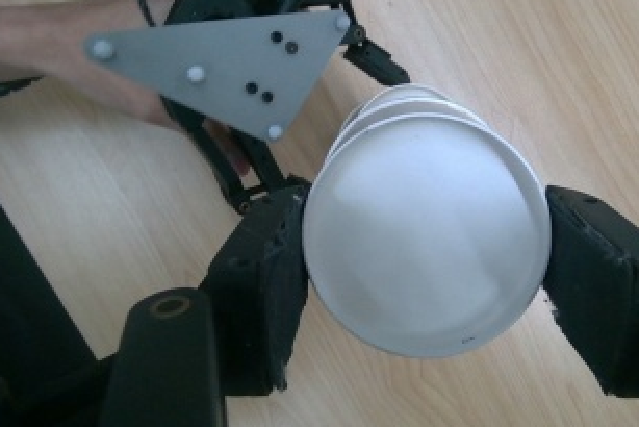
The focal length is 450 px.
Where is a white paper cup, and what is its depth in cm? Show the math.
Location: (425, 223)
Edges: (368, 343), (484, 126)
Span in pixels = √((484 − 368)² + (343 − 126)²) = 246 px
True span ≈ 5.0 cm
Distance = focal length × true span / span in pixels = 450 × 5.0 / 246 = 9.1 cm
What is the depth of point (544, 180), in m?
0.374
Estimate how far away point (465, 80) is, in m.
0.368
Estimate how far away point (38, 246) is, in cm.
36.2
